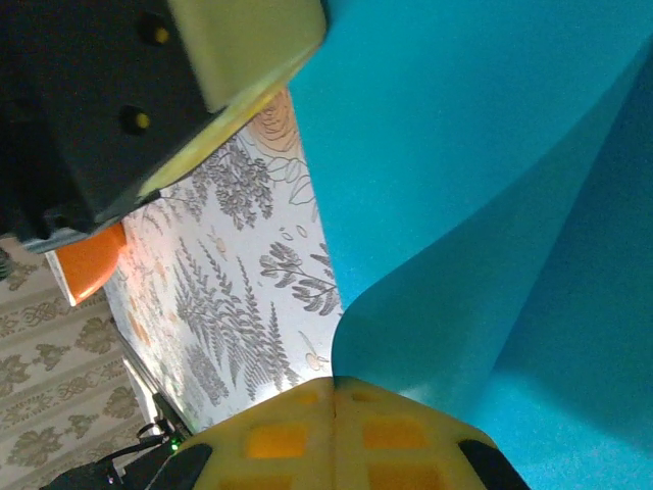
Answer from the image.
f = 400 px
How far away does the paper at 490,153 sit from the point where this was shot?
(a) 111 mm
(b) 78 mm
b
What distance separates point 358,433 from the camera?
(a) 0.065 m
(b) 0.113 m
a
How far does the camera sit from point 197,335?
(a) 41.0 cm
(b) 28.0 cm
b
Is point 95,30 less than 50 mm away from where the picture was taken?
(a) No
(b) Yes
a
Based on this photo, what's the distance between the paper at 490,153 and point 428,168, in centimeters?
1.5 cm
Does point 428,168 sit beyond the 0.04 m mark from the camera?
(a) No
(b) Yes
b
